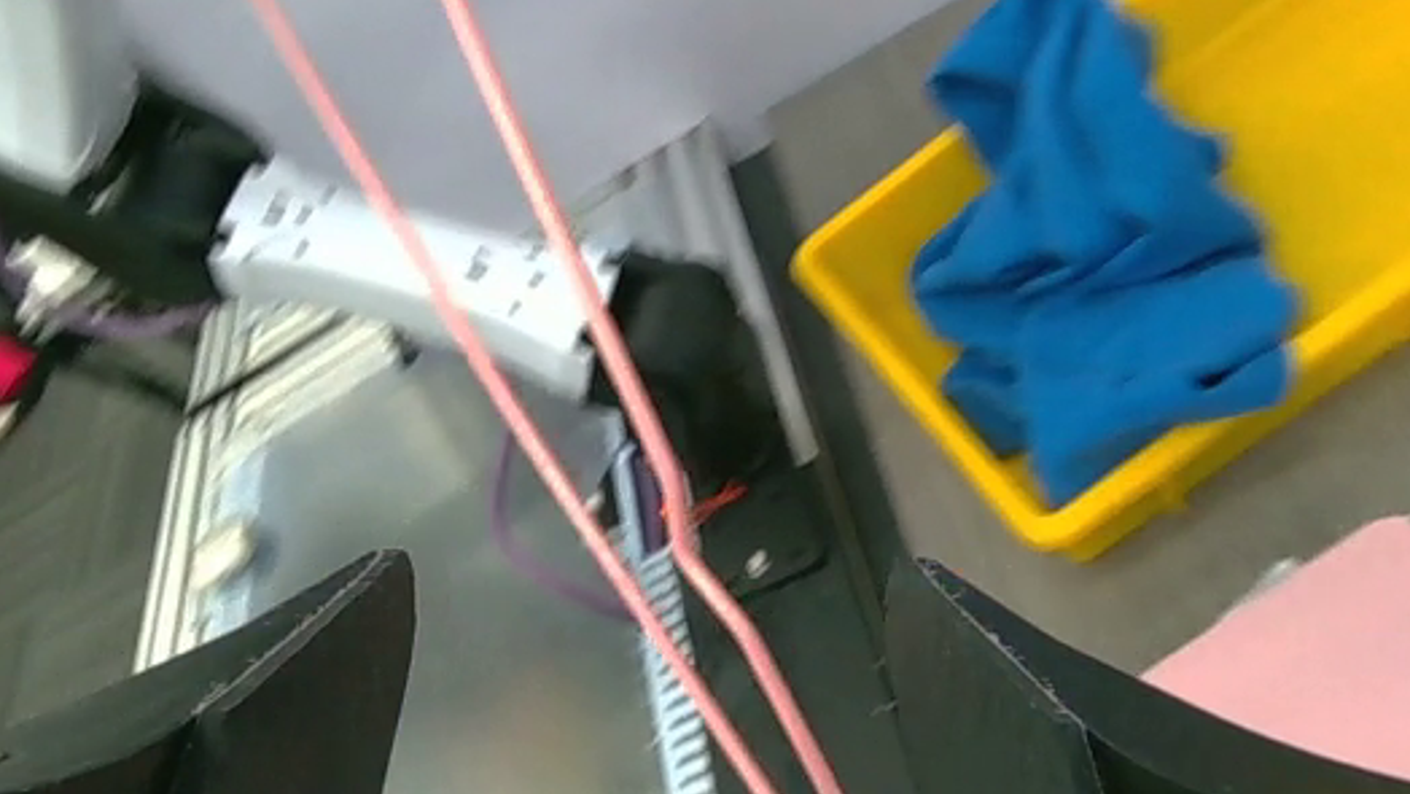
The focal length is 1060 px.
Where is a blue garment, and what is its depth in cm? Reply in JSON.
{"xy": [1112, 305], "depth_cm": 46.5}
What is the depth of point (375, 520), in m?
0.78
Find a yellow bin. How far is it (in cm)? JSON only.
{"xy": [1336, 20], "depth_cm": 54.9}
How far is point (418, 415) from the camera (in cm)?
81.5
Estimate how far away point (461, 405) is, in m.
0.79
